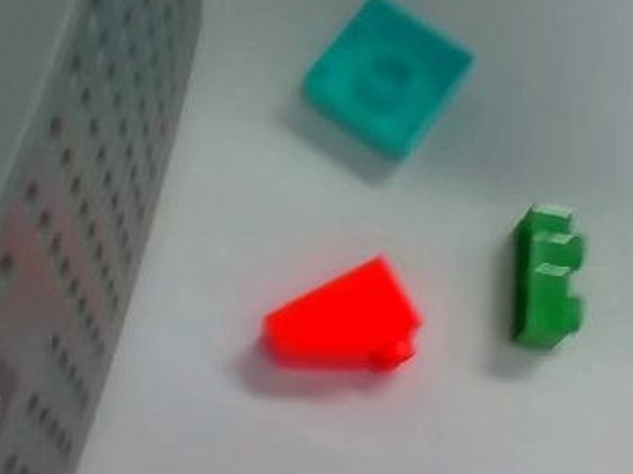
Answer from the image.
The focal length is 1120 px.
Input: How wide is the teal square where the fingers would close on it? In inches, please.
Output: 1.3
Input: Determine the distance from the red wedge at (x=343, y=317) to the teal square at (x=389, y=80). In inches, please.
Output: 2.6
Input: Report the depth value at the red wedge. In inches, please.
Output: 10.0
